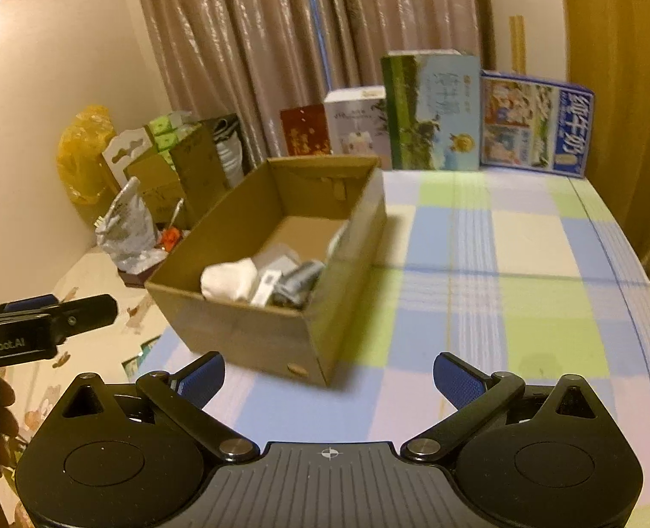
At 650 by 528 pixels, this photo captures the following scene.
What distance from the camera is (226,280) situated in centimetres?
42.3

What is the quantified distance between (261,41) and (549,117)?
4.676 ft

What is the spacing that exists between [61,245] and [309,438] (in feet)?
5.429

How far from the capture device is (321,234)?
57.5cm

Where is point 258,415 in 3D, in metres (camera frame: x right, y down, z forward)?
(-0.076, 0.171, 0.328)

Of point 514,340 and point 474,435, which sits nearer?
point 474,435

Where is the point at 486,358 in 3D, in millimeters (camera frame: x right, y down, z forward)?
(191, 110, 330)

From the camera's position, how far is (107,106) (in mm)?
1347

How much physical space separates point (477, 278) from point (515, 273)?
0.208ft

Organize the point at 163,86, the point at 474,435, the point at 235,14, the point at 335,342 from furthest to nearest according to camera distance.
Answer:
the point at 163,86 > the point at 235,14 > the point at 335,342 > the point at 474,435

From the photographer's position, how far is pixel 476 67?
50.1cm

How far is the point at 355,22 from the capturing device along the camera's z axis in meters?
1.201

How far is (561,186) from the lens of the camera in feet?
1.872

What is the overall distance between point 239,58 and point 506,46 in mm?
1300

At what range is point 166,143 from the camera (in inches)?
52.76

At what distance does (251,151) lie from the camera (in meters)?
1.737

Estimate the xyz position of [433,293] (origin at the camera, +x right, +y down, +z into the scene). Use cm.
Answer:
(15.1, 4.0, 42.8)

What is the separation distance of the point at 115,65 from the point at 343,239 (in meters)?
1.959

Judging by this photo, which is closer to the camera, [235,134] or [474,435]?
[474,435]

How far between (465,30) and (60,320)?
1686 mm

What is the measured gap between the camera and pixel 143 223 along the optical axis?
1.103 m

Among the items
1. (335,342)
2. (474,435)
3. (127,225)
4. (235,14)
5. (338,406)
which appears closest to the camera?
(474,435)

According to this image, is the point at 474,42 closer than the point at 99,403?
No
